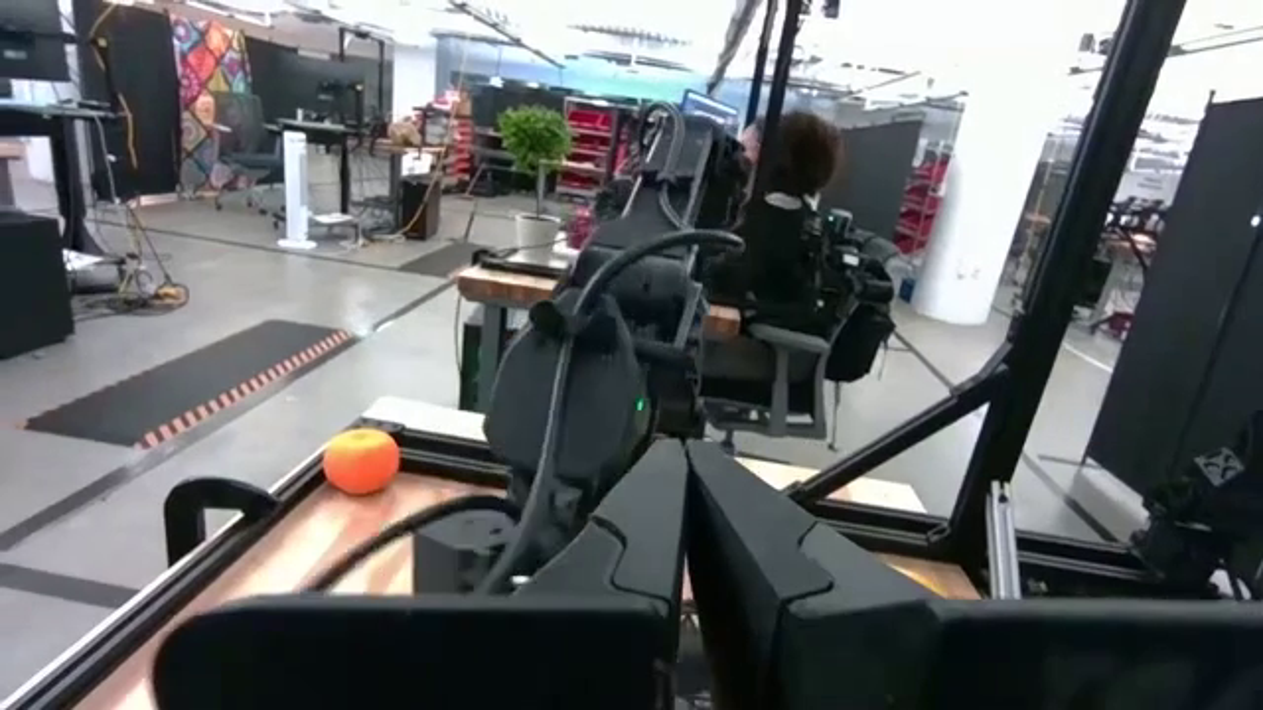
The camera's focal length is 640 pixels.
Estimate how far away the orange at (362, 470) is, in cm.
67.9
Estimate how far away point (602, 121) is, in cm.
504.6
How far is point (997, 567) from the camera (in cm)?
65.7
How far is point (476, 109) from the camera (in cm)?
525.3
